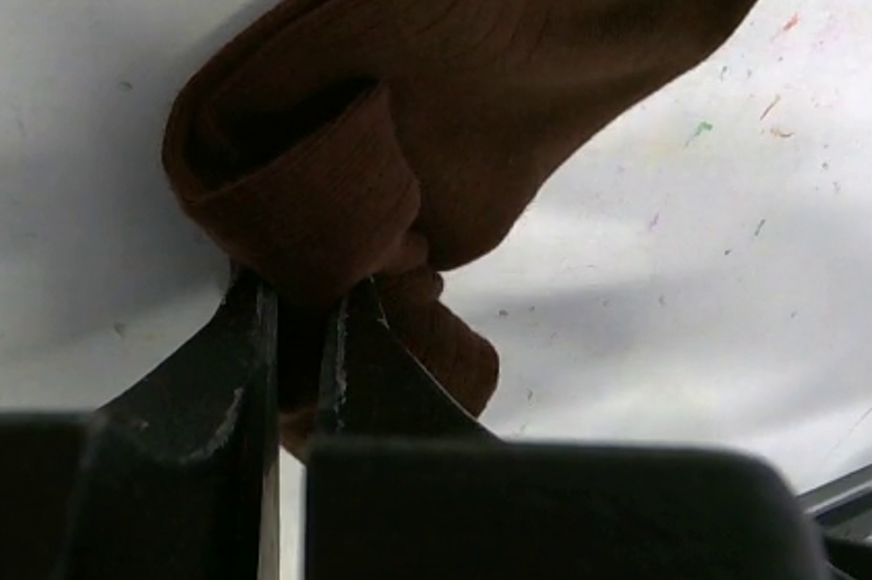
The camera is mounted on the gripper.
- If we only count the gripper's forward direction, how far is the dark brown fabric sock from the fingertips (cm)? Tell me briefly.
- About 1.3 centimeters, forward only.
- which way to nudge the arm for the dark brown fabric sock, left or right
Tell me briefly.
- Right!
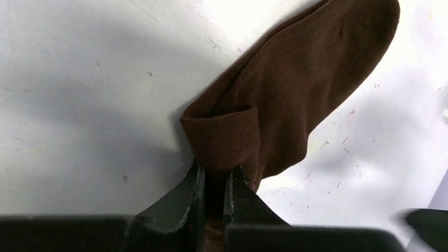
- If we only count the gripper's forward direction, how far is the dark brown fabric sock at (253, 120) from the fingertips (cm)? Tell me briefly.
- About 1.9 centimeters, forward only.
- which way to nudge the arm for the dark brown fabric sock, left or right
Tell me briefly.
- Right!
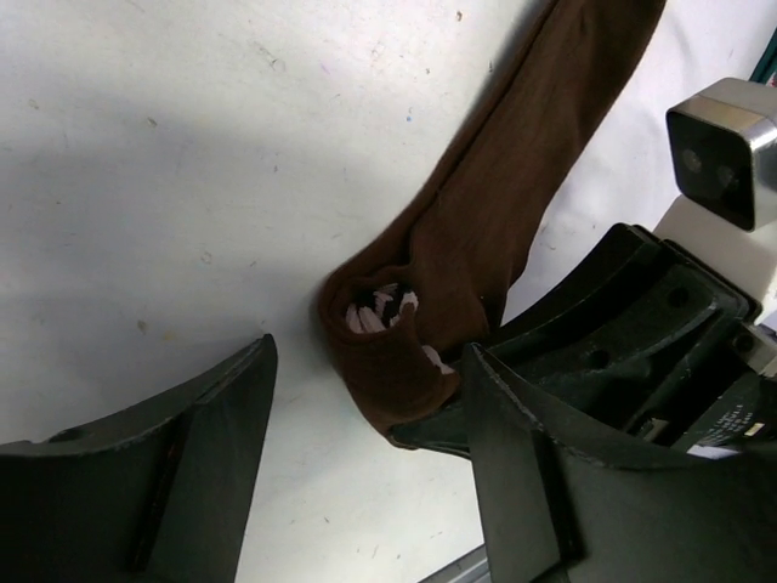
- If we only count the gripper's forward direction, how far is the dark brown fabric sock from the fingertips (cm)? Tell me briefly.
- About 6.0 centimeters, forward only.
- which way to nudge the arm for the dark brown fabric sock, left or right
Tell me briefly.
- Right!
